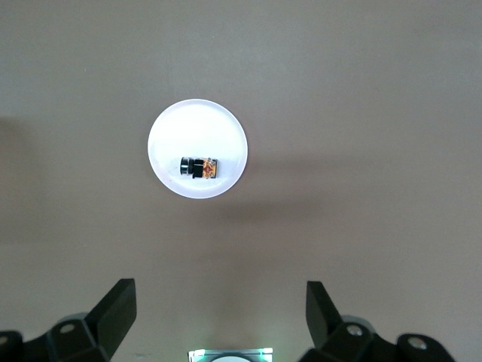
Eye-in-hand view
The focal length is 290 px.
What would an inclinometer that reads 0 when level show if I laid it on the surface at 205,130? ~2°
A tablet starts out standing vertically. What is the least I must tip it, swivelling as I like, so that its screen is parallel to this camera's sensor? ~77°
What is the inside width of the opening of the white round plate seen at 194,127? ~174 millimeters
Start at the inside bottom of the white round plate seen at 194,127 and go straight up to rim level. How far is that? ~16 millimeters
